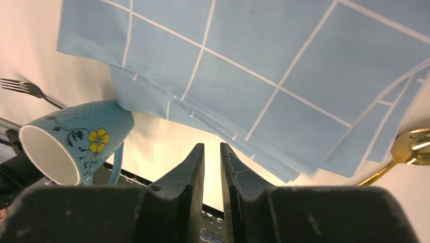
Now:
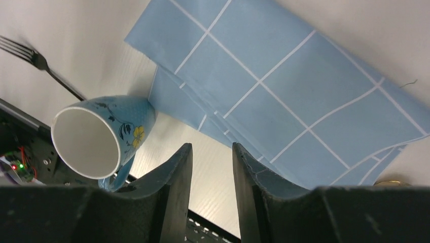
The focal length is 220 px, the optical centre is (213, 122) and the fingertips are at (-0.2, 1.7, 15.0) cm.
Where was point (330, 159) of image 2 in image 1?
[320, 119]
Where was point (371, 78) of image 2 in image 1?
out of view
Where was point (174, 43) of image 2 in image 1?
[108, 36]
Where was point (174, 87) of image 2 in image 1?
[130, 81]
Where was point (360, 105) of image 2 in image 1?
[327, 34]
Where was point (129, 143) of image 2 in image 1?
[83, 148]
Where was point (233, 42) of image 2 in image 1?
[158, 12]
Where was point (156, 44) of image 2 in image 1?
[90, 43]
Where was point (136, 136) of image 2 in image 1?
[93, 140]
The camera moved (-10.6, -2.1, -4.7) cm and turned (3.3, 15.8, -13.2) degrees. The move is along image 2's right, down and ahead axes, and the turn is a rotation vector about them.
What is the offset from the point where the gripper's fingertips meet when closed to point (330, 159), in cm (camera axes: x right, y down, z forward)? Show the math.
In image 1: (320, 119)
Lens distortion: small
With the camera's turn undone = (320, 119) rotated by (-3.3, -15.8, 13.2) degrees = (250, 147)
Parallax in x = 250 - 330 = -80 px
Pixels from centre = 250 - 213 = 37 px
Depth = (focal length * move right - pixels from centre * move ahead) / parallax = (220 * (-10.6) - 37 * (-4.7)) / (-80) = (-2332 - (-173.9)) / (-80) = -2158.1 / (-80) = 27.0 cm
Right of the camera = (x - centre x) * depth / focal length = (330 - 213) * 27.0 / 220 = 14.4 cm
Down from the camera = (y - centre y) * depth / focal length = (159 - 122) * 27.0 / 220 = 4.5 cm
Offset = (right, down, depth) - fingertips = (14.4, 4.5, 27.0) - (-0.2, 1.7, 15.0) = (14.6, 2.8, 12.0) cm
Between the fingers? no
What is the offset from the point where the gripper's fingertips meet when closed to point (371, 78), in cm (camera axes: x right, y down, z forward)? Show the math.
In image 1: out of view, so can't triangulate
Depth ~ 21.3 cm
Right of the camera = (x - centre x) * depth / focal length = (371 - 213) * 21.3 / 220 = 15.3 cm
Down from the camera = (y - centre y) * depth / focal length = (78 - 122) * 21.3 / 220 = -4.3 cm
Offset = (right, down, depth) - fingertips = (15.3, -4.3, 21.3) - (-0.2, 1.7, 15.0) = (15.5, -6.0, 6.3) cm
Between the fingers? no
